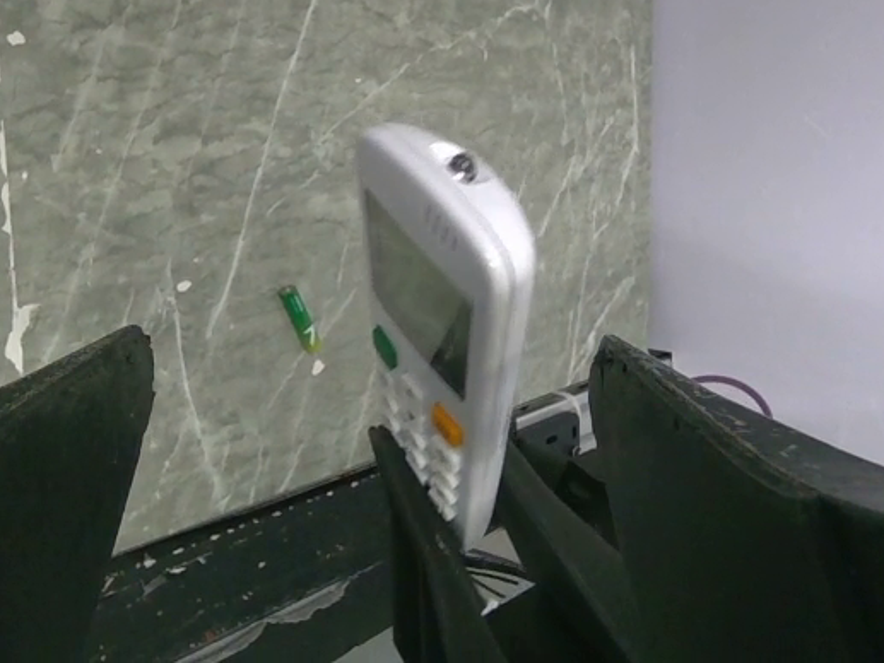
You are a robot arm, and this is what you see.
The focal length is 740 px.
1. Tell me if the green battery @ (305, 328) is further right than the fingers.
No.
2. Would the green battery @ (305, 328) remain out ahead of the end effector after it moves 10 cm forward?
Yes.
